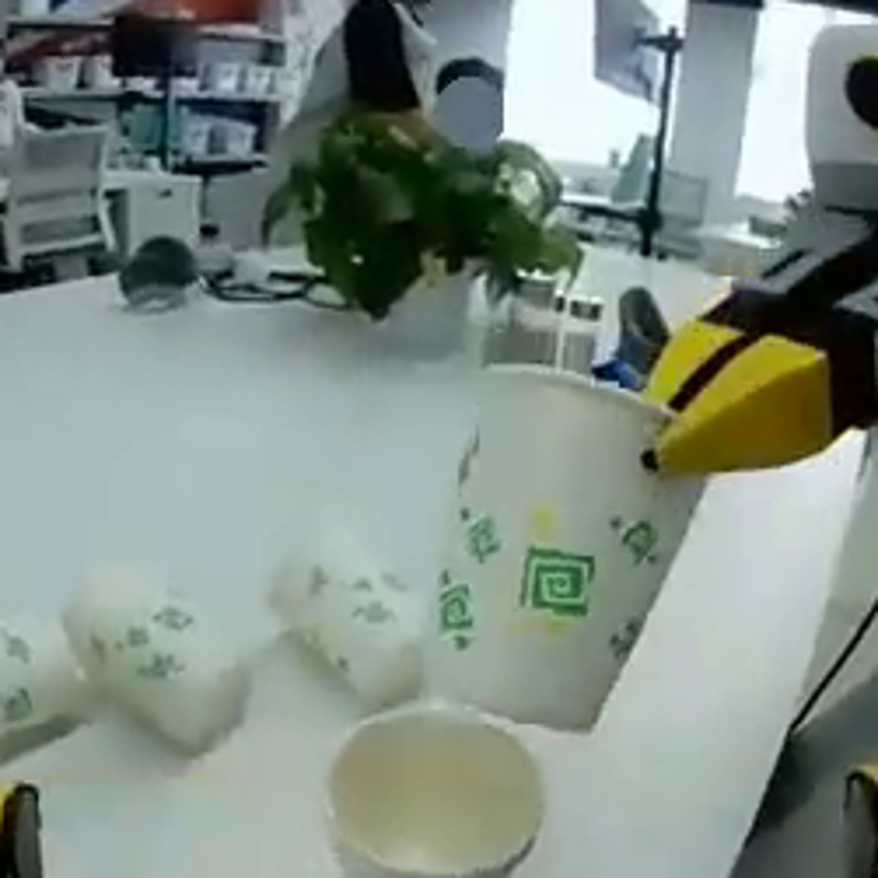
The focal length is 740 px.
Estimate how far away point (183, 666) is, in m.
0.307
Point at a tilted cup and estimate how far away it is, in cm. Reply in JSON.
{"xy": [550, 550], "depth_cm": 17.2}
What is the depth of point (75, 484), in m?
0.536
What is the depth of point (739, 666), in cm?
42.5
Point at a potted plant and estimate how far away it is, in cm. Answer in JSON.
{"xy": [418, 218], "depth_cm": 79.8}
